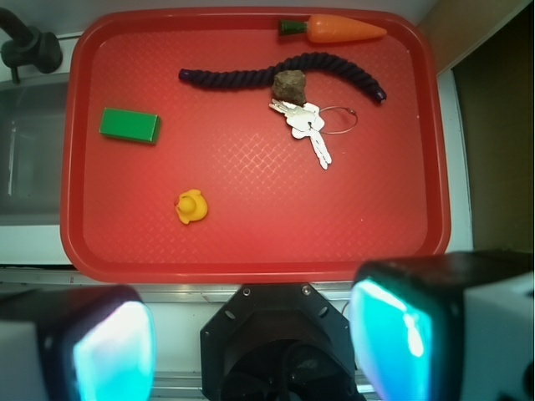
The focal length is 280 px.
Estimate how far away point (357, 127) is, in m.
0.30
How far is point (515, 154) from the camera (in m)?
0.24
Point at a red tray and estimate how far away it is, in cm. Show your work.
Position in the image: (250, 242)
Endpoints: (64, 145), (443, 145)
Apparent size = 443 - 64 = 379 px
Real size ~ 40.1 cm
Distance from the camera = focal length * real size / apparent size = 280 * 40.1 / 379 = 29.6 cm
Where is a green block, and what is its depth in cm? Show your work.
Position in the image: (130, 126)
Endpoints: (101, 121), (159, 130)
Apparent size = sqrt((159 - 101)**2 + (130 - 121)**2) = 59 px
Real size ~ 6.1 cm
Distance from the camera = focal length * real size / apparent size = 280 * 6.1 / 59 = 28.9 cm
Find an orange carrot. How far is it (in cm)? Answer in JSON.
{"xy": [338, 28], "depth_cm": 29.2}
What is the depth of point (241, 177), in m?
0.29
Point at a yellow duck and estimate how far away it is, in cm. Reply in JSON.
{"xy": [191, 207], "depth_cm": 26.5}
